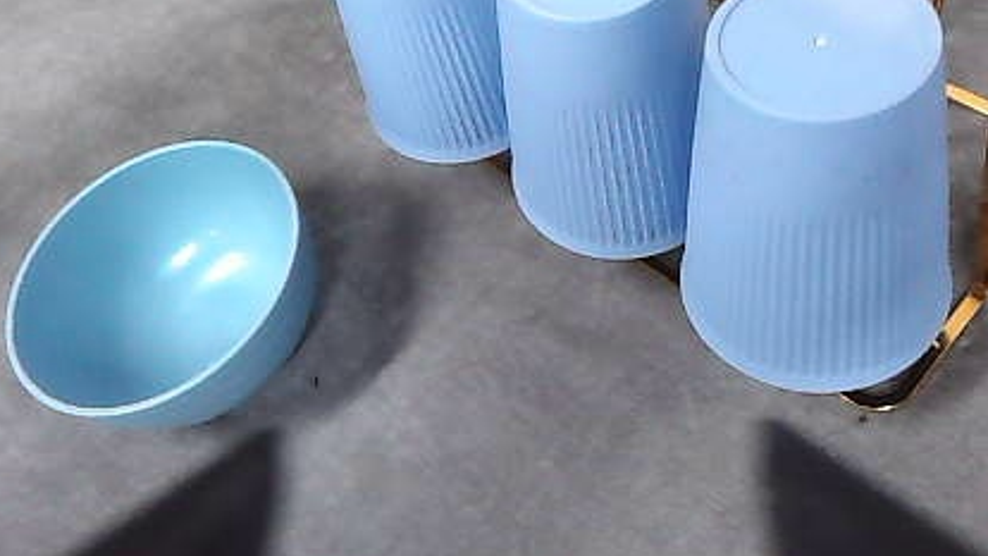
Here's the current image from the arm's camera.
would the bowl located at [161, 282] be more than 6cm across
[A] Yes [B] No
[A] Yes
Depth estimate for the bowl located at [161, 282], please.
[A] 26cm [B] 137cm [C] 45cm [D] 79cm
[C] 45cm
